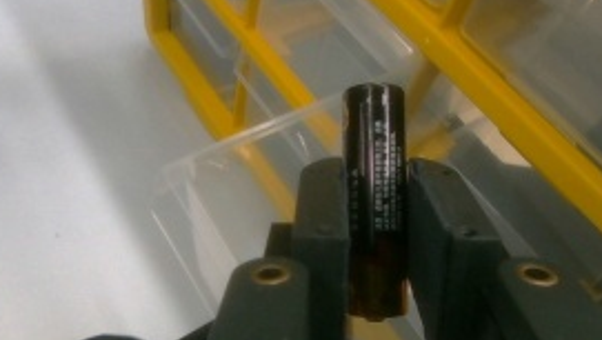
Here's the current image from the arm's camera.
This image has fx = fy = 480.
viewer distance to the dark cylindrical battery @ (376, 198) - 8.7cm
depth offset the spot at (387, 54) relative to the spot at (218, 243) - 6.6cm
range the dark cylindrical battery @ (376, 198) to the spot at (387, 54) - 13.0cm
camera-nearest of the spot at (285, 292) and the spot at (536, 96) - The spot at (285, 292)
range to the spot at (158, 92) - 41.3cm
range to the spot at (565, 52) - 15.0cm
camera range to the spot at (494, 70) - 17.0cm
